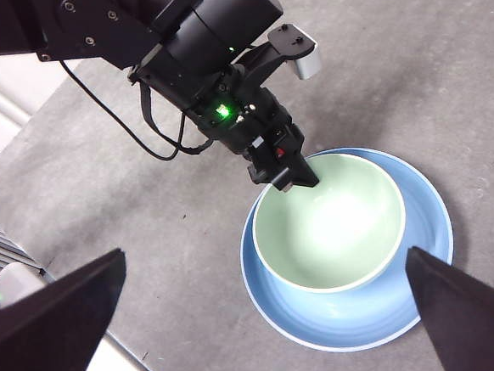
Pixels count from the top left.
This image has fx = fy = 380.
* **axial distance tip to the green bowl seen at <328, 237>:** 22.0 cm
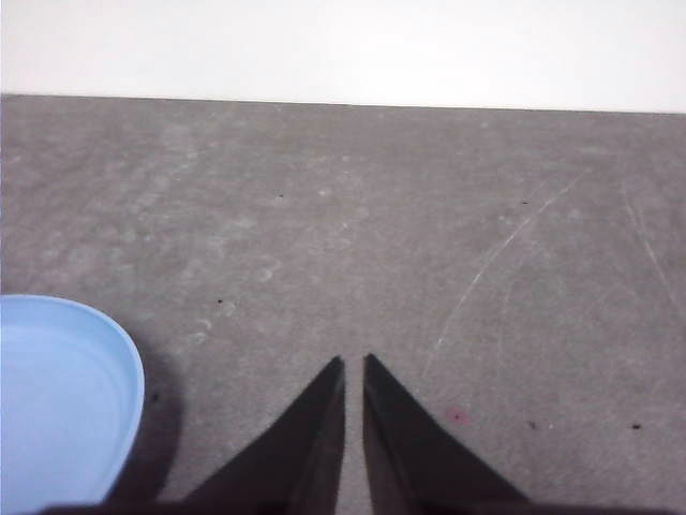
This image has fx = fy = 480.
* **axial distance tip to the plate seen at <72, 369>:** 12.0 cm
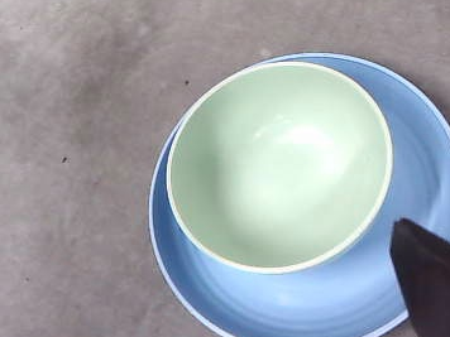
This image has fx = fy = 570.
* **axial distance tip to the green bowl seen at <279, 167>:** 24.5 cm
